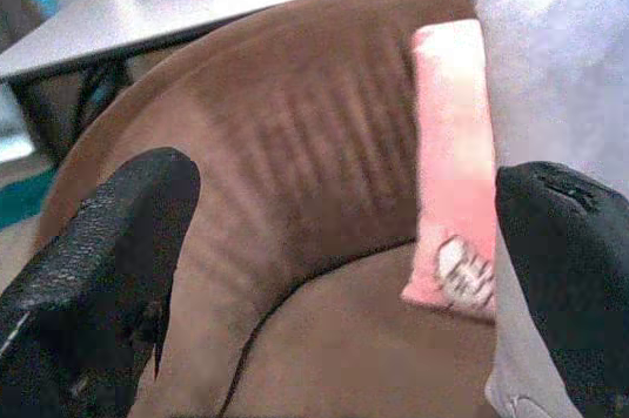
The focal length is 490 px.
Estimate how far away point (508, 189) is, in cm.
9.8
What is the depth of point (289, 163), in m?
0.609
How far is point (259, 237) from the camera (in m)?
0.591
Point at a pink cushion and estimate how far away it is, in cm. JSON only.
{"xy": [453, 262], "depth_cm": 54.1}
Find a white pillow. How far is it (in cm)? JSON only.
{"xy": [581, 29], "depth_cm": 29.5}
